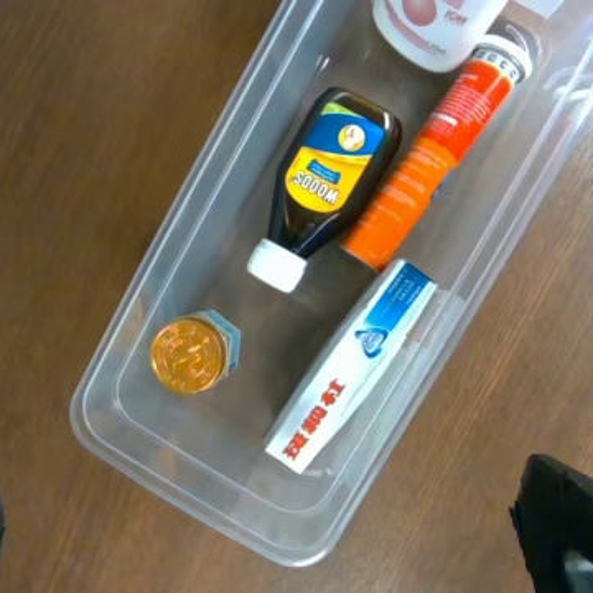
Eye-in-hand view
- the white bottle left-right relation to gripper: right
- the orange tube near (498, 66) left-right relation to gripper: right
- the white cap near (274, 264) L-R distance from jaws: right: 0.5 cm
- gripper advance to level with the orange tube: 23.4 cm
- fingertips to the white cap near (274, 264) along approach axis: 20.3 cm
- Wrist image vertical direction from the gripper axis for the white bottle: up
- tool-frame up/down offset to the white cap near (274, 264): down: 4.2 cm
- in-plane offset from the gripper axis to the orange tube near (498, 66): right: 12.3 cm, up: 5.8 cm
